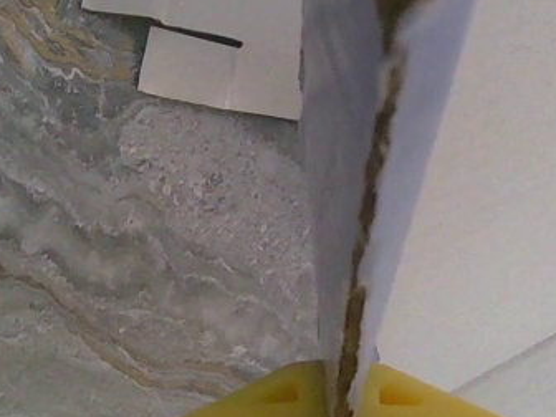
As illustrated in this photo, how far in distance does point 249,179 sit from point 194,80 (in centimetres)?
4.5

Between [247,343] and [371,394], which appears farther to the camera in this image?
[247,343]

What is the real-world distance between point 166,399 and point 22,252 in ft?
0.241

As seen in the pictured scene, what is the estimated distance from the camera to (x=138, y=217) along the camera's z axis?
0.234 metres

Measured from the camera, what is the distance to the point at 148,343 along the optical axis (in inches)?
9.27

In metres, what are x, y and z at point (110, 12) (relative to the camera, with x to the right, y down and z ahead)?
(-0.059, -0.069, 0.227)

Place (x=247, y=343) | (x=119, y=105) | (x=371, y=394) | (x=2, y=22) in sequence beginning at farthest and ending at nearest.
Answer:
(x=247, y=343), (x=119, y=105), (x=2, y=22), (x=371, y=394)

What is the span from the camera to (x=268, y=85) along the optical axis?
26.7 cm

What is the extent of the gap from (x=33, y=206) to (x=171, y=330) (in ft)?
0.216

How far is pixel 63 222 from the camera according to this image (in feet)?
0.716

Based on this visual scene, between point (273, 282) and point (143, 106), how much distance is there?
3.47 inches

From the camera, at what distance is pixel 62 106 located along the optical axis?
21.9 cm

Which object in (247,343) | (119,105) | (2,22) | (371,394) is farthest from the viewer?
(247,343)

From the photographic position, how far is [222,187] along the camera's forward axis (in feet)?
0.839

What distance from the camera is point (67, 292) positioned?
219 millimetres

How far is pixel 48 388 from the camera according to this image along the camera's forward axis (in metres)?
0.214

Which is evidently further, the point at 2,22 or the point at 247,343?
the point at 247,343

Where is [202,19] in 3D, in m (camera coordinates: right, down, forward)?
(-0.028, -0.072, 0.244)

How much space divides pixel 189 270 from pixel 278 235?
43 millimetres

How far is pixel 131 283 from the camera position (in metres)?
0.232

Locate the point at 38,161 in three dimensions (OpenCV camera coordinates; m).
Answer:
(-0.077, -0.015, 0.214)

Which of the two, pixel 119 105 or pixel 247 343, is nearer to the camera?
pixel 119 105

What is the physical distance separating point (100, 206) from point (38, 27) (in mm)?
62
